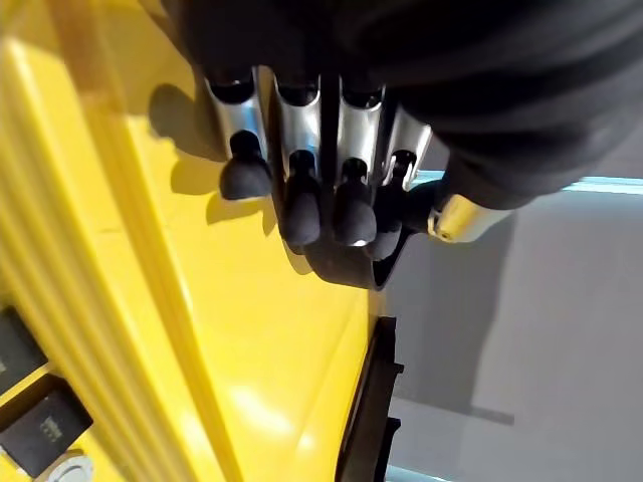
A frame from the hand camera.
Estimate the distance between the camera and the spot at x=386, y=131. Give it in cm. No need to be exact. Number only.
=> 10
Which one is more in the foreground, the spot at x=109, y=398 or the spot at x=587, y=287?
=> spot at x=109, y=398
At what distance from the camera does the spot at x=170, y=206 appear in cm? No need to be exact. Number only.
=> 10
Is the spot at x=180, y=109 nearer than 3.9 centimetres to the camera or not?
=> no
